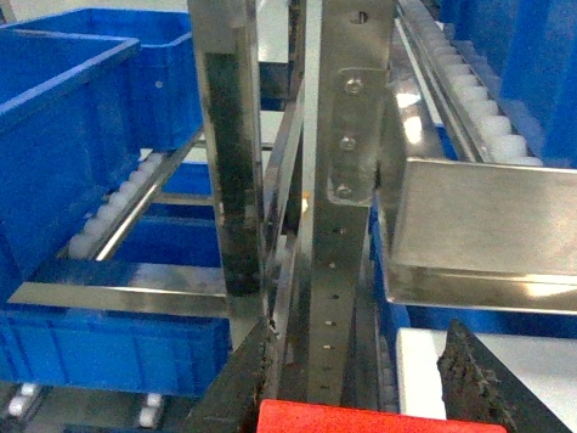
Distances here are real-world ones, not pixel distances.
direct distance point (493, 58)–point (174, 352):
25.0 in.
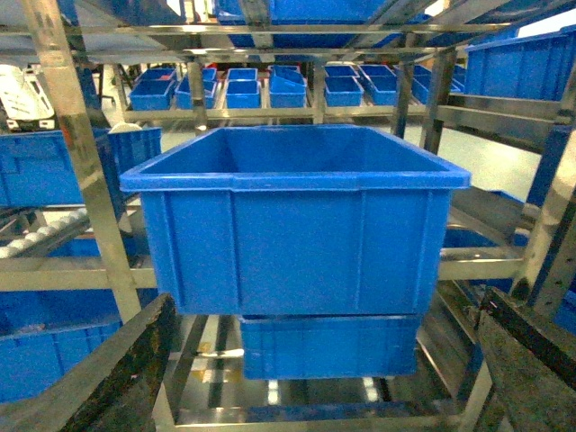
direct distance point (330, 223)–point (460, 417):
26.9 in.
